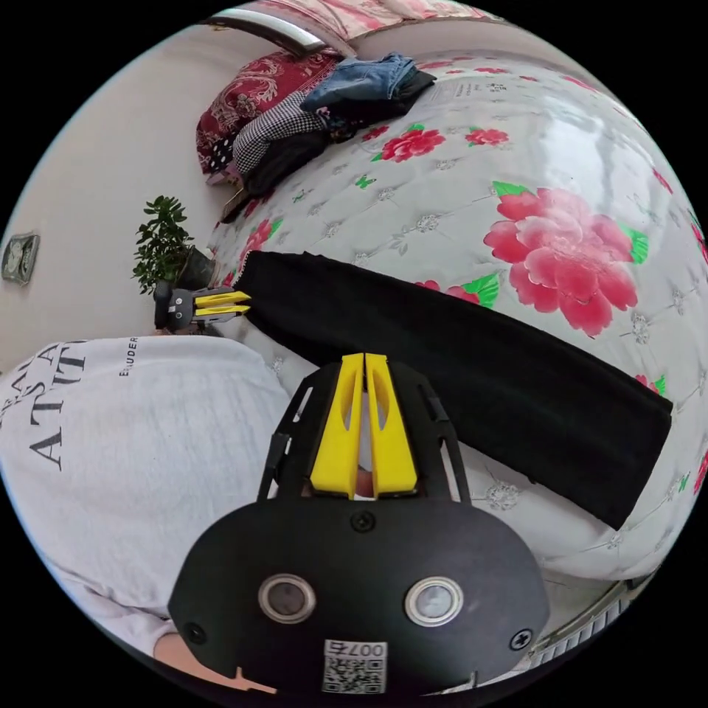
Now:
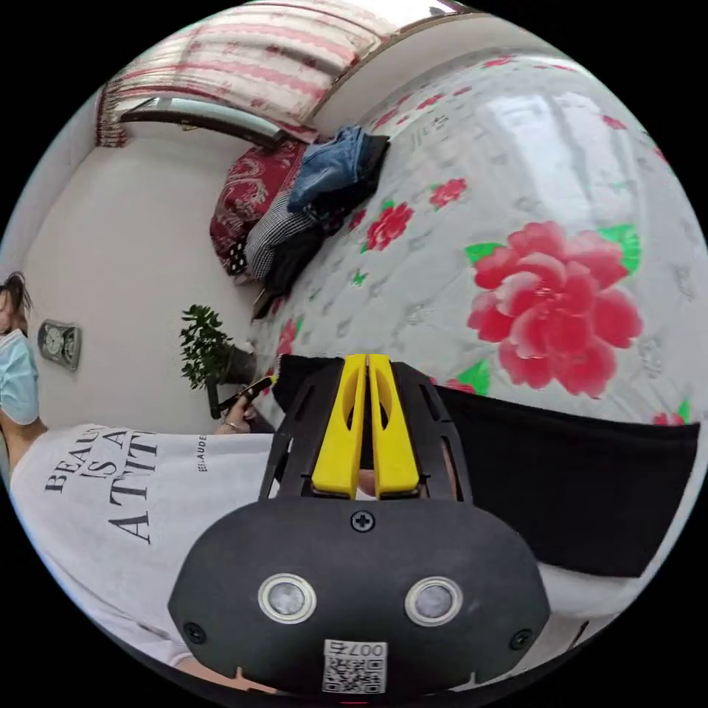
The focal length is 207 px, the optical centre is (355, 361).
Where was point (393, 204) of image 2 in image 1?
[423, 128]
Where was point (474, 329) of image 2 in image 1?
[489, 246]
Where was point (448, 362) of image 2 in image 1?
[455, 271]
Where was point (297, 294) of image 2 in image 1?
[280, 195]
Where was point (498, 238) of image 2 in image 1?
[529, 185]
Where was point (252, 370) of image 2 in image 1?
[208, 276]
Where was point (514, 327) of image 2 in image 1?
[529, 256]
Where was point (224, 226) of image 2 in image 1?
[216, 119]
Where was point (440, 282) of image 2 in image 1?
[460, 201]
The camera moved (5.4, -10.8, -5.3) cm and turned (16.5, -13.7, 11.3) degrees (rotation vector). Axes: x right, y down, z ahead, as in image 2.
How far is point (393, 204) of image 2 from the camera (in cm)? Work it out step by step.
Same point in image 1: (423, 128)
Lens distortion: too large to triangulate
Depth ≈ 60.3 cm
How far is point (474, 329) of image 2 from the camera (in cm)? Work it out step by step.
Same point in image 1: (489, 246)
Lens distortion: too large to triangulate
Depth ≈ 32.7 cm
